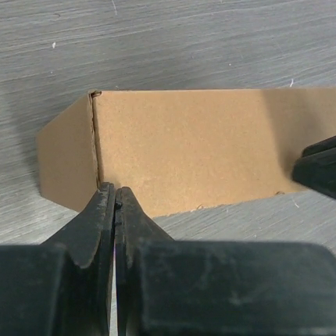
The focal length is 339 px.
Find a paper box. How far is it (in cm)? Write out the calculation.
Location: (225, 145)
Edges: (231, 89), (233, 203)
Size in pixels = √((233 − 231)² + (203 − 89)²) = 114 px
Real size ≈ 6.0 cm
Distance from the camera = focal length × real size / size in pixels = 339 × 6.0 / 114 = 17.8 cm
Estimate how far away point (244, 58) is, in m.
0.42
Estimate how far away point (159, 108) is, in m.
0.17
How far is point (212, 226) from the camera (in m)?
0.39
